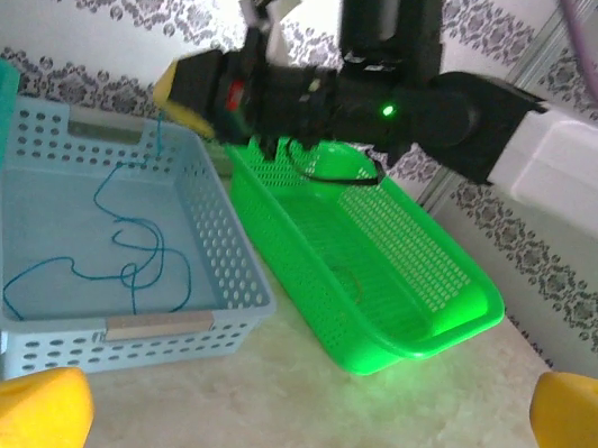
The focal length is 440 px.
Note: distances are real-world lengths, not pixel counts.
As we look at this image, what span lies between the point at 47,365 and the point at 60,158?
10.42 inches

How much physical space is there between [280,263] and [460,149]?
28.9 centimetres

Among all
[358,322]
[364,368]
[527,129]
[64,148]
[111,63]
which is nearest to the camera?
[527,129]

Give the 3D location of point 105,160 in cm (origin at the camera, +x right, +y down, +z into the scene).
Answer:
(-23.0, -7.6, 52.9)

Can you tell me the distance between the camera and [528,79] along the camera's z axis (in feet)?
2.57

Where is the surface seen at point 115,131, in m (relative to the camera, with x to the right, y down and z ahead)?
(-0.213, -0.107, 0.516)

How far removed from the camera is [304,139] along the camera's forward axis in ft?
1.10

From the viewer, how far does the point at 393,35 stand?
293mm

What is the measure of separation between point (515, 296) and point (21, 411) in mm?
850

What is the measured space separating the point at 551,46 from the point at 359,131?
631 millimetres

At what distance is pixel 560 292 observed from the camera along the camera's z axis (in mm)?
730

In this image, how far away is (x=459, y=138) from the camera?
263mm

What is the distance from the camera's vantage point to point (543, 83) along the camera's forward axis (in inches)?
30.56

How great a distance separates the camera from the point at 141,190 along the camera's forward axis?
0.55m

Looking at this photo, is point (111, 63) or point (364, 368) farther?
point (111, 63)

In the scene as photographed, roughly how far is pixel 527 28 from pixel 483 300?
0.49 meters

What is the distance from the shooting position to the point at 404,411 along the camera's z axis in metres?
0.47

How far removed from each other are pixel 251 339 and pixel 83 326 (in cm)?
19.1

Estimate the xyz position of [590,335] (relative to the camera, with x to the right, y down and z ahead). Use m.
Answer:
(0.465, 0.177, 0.686)

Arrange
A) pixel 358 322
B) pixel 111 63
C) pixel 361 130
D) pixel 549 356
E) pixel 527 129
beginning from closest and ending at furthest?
pixel 527 129 < pixel 361 130 < pixel 358 322 < pixel 111 63 < pixel 549 356

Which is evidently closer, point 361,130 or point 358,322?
point 361,130

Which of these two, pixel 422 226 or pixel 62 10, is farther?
pixel 422 226

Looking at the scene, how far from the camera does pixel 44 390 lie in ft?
0.27
